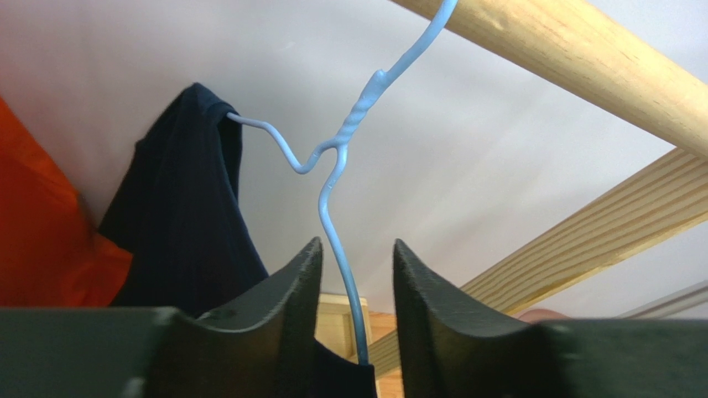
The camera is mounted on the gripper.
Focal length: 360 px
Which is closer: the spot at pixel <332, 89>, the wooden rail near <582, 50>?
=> Looks like the wooden rail near <582, 50>.
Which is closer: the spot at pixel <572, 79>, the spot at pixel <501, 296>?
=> Looks like the spot at pixel <572, 79>.
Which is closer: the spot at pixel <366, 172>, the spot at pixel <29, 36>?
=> Looks like the spot at pixel <29, 36>.
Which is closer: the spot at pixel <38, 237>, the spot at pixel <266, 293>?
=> Looks like the spot at pixel <266, 293>.
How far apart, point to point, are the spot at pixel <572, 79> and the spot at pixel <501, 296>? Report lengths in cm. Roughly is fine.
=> 25 centimetres or so.
